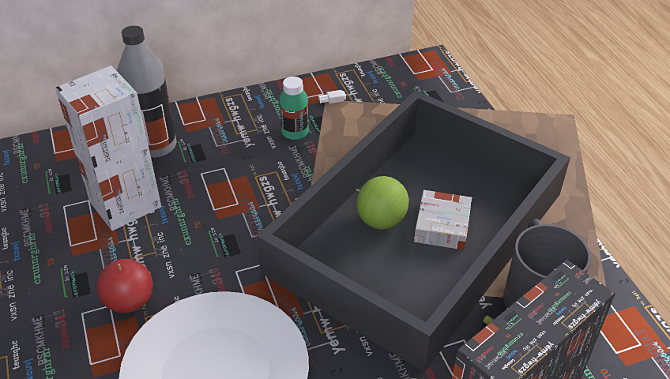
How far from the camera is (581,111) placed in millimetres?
2575

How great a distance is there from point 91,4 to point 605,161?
1641 millimetres

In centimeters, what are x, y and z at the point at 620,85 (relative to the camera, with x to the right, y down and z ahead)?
(95.7, -34.8, 267.4)

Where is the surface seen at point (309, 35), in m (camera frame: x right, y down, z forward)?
(-0.049, -0.296, 1.536)

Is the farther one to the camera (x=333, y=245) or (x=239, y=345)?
(x=333, y=245)

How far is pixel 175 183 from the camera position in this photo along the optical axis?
3.939ft

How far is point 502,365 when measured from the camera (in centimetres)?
70.8

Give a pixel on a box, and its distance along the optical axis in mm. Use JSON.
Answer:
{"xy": [110, 145], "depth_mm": 1040}

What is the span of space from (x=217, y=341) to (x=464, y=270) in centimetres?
34.2

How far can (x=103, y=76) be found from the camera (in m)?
1.039

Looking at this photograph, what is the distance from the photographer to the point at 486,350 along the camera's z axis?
0.719 metres

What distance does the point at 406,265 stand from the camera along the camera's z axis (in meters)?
1.083

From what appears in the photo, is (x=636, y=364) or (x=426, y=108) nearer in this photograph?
(x=636, y=364)

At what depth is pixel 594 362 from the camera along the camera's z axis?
3.209 ft

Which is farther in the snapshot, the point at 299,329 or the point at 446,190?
the point at 446,190

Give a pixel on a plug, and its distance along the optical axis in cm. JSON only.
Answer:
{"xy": [333, 97], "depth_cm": 132.9}

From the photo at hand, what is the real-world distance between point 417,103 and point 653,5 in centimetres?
217.4

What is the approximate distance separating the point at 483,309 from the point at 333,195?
26.1 centimetres

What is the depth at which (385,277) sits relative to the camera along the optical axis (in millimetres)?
1069
